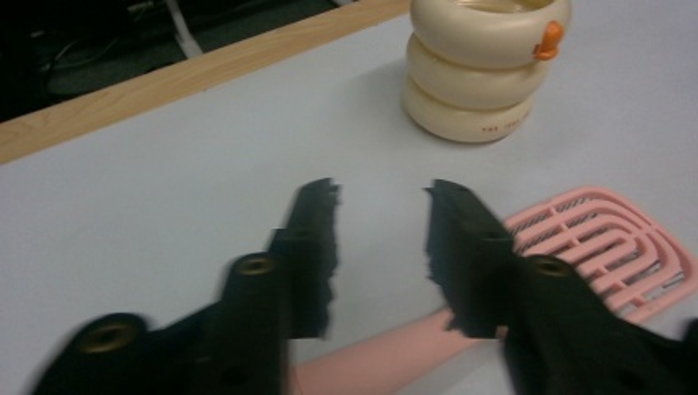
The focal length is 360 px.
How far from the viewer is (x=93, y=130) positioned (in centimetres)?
33.2

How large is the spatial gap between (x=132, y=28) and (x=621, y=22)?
1774mm

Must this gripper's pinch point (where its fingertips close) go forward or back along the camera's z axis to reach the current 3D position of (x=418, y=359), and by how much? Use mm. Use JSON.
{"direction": "forward", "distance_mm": 50}

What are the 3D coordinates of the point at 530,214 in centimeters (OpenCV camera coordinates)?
(10.4, 1.0, 20.3)

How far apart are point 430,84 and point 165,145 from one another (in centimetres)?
21.4

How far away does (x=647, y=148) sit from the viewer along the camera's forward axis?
274 millimetres

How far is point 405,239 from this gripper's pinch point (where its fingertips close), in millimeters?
123

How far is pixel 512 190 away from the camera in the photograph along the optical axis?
25.4 centimetres

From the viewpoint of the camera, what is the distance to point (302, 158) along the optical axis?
0.912 feet

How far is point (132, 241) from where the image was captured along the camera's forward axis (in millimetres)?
237

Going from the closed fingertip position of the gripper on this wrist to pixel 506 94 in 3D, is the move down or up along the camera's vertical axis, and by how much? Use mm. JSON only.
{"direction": "up", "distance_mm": 77}

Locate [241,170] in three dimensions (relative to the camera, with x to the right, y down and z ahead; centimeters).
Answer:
(-8.2, -2.1, 27.2)

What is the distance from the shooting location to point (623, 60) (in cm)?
34.5

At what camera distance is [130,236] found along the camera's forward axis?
23.9 cm

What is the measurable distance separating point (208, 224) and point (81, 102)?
240 millimetres

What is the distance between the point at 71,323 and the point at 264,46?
330 millimetres

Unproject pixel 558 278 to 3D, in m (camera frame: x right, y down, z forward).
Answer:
(0.039, 0.015, 0.067)

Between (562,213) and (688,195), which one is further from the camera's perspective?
(688,195)

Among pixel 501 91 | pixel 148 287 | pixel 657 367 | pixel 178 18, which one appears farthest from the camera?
pixel 178 18

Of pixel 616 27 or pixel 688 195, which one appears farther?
pixel 616 27

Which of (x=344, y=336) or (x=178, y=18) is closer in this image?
(x=344, y=336)

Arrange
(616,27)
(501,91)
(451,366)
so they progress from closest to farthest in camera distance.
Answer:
(451,366) < (501,91) < (616,27)

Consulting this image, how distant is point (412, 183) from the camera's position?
0.260m

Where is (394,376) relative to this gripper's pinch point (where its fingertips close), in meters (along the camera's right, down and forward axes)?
(0.011, 0.072, 0.045)

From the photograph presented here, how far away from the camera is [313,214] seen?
9.2 centimetres

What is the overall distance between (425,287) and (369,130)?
0.139 m

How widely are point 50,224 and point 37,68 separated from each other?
5.570ft
